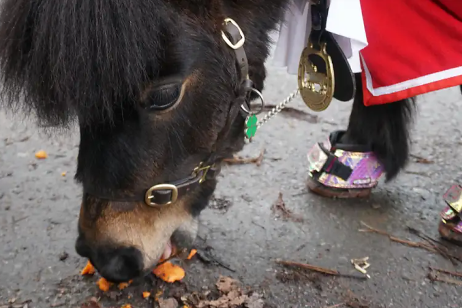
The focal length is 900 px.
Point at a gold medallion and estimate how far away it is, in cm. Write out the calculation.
Position in the image: (316, 79)
Opposite edges: (311, 43), (319, 111)
Size in the image = sqrt((319 - 311)^2 + (111 - 43)^2) = 68 px
Real size ≈ 7.9 cm
Distance = focal length * real size / size in the image = 900 * 7.9 / 68 = 104.6 cm
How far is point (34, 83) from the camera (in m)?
0.82
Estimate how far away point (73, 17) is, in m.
0.79
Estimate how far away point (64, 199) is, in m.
1.23
